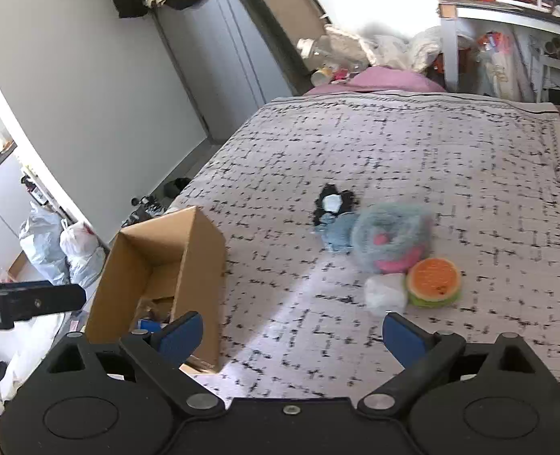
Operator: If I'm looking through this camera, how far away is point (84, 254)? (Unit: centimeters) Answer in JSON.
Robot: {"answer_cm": 125.1}
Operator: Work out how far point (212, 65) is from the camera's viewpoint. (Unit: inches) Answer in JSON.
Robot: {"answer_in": 56.2}
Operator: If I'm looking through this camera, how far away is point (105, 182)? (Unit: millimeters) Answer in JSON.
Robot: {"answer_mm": 1309}
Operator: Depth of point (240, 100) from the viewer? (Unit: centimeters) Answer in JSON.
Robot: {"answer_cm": 154.1}
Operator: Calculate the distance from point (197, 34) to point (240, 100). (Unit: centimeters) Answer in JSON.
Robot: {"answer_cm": 45.4}
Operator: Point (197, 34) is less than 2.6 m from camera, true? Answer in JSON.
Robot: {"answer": true}
